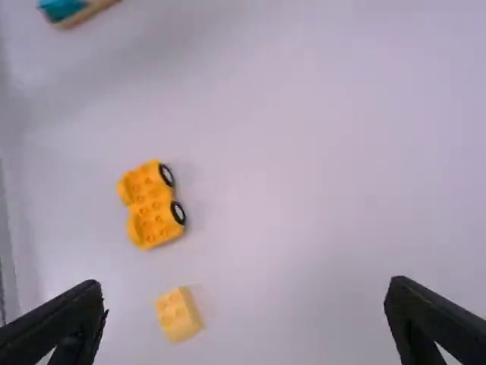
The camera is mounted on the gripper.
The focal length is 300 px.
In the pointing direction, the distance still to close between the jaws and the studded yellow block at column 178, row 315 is 0.135 m.
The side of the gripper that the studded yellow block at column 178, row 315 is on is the left.
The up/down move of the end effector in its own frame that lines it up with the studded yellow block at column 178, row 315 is 0.167 m down.
